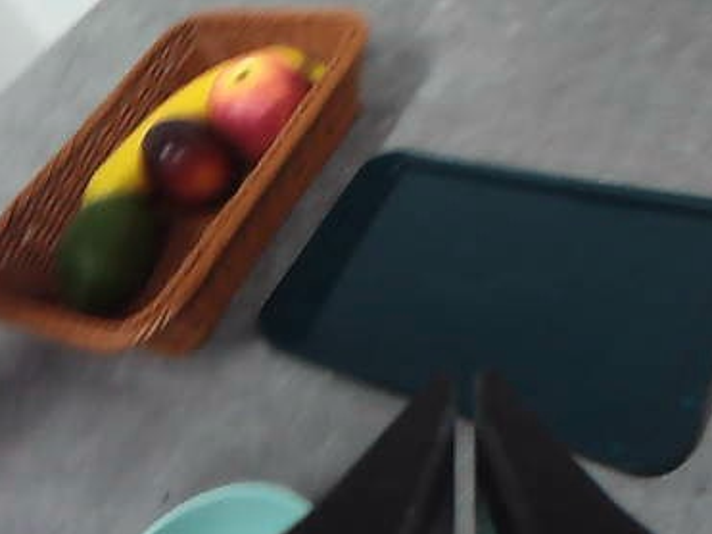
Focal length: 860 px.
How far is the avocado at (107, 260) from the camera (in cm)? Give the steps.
Physical size ~ 7.3 cm
Opposite edges: (107, 198), (107, 314)
Size in pixels = 314 - 198 = 116 px
Depth = focal length * physical size / size in pixels = 860 * 7.3 / 116 = 54.1 cm
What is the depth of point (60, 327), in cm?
48.7
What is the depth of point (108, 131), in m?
0.636
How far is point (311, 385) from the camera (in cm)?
48.2
